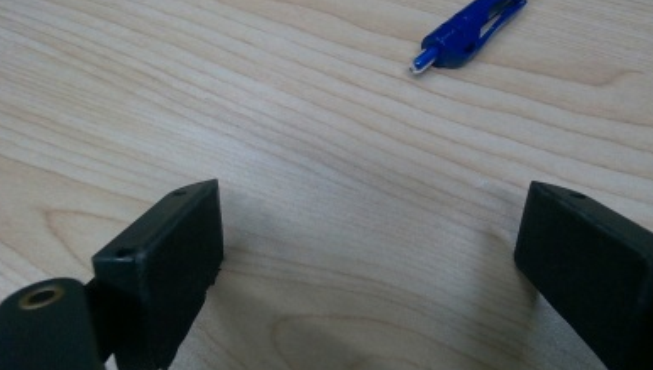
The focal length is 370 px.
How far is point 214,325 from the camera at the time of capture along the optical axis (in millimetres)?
94

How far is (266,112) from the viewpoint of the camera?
0.409ft

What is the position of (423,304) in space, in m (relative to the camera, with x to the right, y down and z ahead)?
(0.025, 0.031, 0.095)

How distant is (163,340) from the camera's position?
0.218 feet

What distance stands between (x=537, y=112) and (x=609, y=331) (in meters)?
0.080

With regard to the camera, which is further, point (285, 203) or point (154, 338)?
point (285, 203)

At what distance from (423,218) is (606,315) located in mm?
49

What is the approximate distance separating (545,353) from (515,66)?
0.316ft

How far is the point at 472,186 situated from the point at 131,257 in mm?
92

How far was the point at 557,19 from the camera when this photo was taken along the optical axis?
14.4 cm

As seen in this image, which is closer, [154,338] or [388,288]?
[154,338]

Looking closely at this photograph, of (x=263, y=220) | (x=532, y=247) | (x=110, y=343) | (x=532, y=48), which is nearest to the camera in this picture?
(x=110, y=343)

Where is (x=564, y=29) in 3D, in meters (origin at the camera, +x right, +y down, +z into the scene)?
(0.093, -0.061, 0.141)

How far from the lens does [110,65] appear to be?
0.449 ft

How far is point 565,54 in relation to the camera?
135 mm

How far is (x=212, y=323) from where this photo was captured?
0.094 m

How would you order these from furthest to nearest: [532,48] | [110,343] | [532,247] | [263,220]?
[532,48] → [263,220] → [532,247] → [110,343]

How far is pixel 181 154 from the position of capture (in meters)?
0.118

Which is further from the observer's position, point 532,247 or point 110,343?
point 532,247

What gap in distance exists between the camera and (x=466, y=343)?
0.296 ft

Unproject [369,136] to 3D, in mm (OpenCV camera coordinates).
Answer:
(14, -16, 119)

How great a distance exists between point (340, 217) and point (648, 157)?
0.326 ft

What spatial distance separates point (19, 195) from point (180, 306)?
0.261 ft
